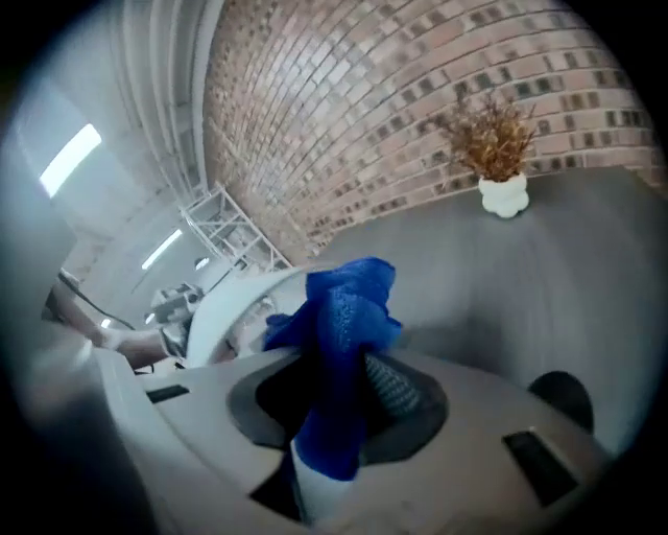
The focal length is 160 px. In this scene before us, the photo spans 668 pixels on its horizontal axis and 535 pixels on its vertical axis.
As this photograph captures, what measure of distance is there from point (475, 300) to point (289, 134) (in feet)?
3.468

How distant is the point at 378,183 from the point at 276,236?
1.605m

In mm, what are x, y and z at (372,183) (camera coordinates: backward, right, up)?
(-704, 182, 394)

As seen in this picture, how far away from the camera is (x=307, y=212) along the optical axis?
119.1cm

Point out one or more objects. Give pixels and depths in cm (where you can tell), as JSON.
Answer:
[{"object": "shade", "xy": [232, 303]}, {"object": "cloth", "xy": [341, 313], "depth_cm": 10.4}]

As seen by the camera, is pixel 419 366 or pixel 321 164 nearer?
pixel 419 366

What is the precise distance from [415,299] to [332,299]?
213 mm

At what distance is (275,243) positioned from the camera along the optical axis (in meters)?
2.198

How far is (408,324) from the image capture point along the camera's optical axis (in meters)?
0.231

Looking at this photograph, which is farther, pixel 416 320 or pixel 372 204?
pixel 372 204

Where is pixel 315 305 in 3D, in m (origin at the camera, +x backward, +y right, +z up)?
(-0.112, -0.014, -0.030)

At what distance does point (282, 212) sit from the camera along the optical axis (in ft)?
4.650

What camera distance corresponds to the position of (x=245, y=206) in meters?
1.844

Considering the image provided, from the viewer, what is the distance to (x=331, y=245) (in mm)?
765

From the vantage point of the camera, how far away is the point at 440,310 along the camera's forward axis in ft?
0.693

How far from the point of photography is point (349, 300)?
0.351 feet

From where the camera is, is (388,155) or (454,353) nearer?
(454,353)

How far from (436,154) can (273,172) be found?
41.97 inches
